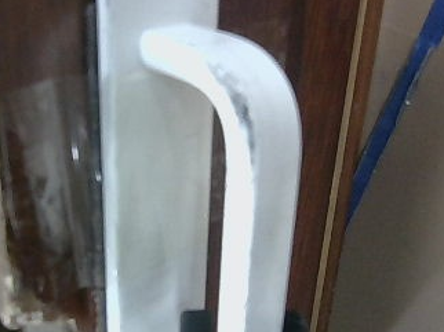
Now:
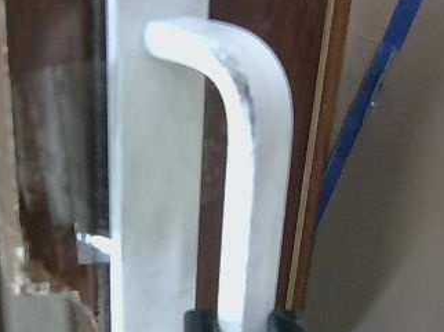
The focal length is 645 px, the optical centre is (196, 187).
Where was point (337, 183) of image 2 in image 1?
[367, 185]
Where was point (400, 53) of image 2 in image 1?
[438, 49]
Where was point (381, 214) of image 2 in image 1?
[414, 217]
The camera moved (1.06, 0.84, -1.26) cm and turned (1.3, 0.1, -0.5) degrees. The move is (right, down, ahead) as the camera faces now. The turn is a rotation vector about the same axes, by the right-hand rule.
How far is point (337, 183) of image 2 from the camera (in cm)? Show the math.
In image 1: (367, 185)
Lens distortion: small
Corrected for the turn = (367, 185) rotated by (-1.3, -0.1, 0.5) degrees = (366, 201)
Disparity in x = 366 − 337 = 29 px
Pixels from centre = 366 − 196 = 170 px
Depth = (focal length × move right − pixels from centre × move ahead) / disparity = (645 × 1.06 − 170 × (-1.26)) / 29 = (683.7 − (-214.2)) / 29 = 897.9 / 29 = 31.0 cm
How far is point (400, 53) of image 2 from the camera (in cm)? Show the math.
In image 1: (438, 49)
Lens distortion: small
Corrected for the turn = (438, 49) rotated by (-1.3, -0.1, 0.5) degrees = (437, 66)
Disparity in x = 437 − 400 = 37 px
Pixels from centre = 437 − 196 = 241 px
Depth = (focal length × move right − pixels from centre × move ahead) / disparity = (645 × 1.06 − 241 × (-1.26)) / 37 = (683.7 − (-303.66)) / 37 = 987.36 / 37 = 26.7 cm
